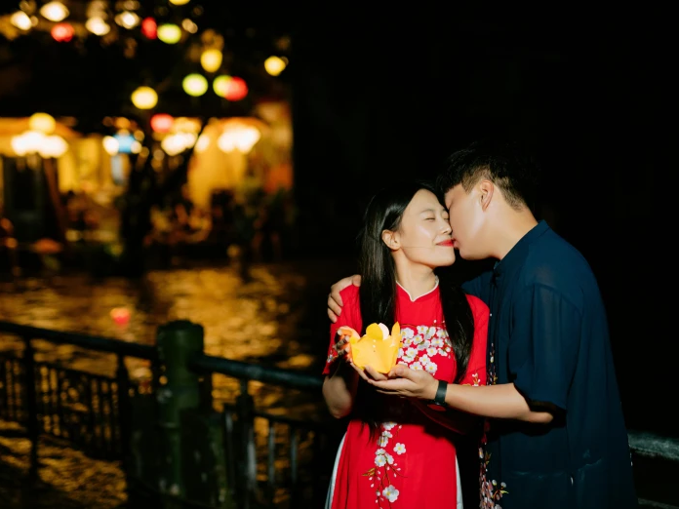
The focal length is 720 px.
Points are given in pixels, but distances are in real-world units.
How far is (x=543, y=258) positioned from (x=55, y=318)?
11681mm

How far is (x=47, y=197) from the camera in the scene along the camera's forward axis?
21190mm

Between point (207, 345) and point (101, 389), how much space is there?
446cm

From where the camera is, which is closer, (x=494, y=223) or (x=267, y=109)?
(x=494, y=223)

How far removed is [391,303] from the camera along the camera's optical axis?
2.79 meters

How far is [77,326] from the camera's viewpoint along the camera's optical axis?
1186cm

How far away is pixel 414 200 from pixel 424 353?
59 cm

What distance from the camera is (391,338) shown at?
94.2 inches

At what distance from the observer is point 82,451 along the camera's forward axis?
636cm

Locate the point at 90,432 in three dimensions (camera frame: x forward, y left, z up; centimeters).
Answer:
(621, 214, -153)

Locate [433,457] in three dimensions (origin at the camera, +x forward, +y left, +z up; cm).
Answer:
(276, -36, -78)

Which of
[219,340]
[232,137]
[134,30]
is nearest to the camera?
[219,340]

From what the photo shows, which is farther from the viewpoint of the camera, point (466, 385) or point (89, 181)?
point (89, 181)

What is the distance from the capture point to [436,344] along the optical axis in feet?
9.03

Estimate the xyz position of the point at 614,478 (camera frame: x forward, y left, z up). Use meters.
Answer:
(2.42, -0.92, -0.75)

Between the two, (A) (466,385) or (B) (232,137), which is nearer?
(A) (466,385)

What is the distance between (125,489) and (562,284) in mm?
4503

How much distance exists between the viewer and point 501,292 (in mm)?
2509

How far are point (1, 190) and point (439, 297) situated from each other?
22656mm

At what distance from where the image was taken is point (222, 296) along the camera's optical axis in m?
14.4

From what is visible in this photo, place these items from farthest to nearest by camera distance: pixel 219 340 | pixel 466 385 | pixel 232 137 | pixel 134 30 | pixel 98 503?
pixel 232 137
pixel 134 30
pixel 219 340
pixel 98 503
pixel 466 385

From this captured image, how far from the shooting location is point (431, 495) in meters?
2.72

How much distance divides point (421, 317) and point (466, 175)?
604 millimetres
